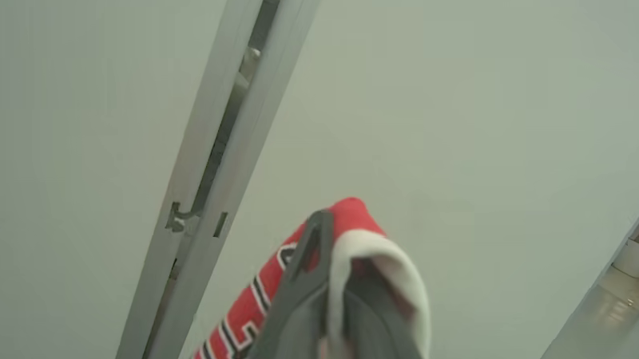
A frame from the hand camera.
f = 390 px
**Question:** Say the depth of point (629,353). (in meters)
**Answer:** 2.046 meters

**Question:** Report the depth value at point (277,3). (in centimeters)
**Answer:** 40.6 centimeters

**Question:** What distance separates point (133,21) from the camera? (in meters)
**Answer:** 0.357 meters

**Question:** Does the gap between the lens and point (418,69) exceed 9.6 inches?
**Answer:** Yes

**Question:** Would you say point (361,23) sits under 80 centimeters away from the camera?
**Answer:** Yes

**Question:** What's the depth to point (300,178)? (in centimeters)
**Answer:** 49.8 centimeters

